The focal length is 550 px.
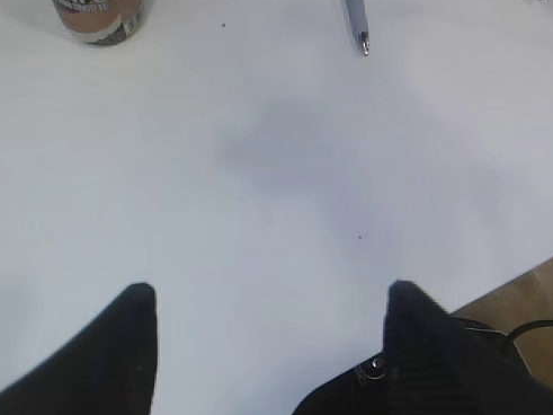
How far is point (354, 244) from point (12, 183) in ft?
0.733

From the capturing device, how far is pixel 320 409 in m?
0.348

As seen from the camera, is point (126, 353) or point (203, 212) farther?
point (203, 212)

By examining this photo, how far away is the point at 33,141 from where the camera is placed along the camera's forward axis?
1.171 feet

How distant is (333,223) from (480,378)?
290 mm

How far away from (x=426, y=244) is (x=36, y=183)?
0.258 meters

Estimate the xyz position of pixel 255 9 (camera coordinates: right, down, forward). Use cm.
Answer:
(-1.6, -14.5, 40.0)

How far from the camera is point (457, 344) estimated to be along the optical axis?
0.093m

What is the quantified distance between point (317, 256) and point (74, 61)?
21.1cm

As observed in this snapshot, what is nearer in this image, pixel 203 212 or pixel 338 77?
pixel 203 212

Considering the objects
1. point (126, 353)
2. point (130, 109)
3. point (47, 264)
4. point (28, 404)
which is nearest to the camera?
point (28, 404)

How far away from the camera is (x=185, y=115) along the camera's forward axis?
375 mm

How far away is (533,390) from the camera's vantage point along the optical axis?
8.1cm

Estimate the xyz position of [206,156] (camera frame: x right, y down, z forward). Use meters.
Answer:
(-0.047, -0.035, 0.371)

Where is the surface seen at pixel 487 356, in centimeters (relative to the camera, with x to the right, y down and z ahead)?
(3.3, 2.3, 9.0)

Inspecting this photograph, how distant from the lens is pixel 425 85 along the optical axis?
406 millimetres

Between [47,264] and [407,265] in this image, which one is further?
[407,265]

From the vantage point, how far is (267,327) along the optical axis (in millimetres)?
353

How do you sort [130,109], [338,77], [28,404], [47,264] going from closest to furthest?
[28,404] → [47,264] → [130,109] → [338,77]

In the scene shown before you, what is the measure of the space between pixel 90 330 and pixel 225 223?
0.266 meters

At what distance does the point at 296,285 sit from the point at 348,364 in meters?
0.057

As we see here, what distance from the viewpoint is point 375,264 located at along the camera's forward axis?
371 millimetres

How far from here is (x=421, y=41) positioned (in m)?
0.413
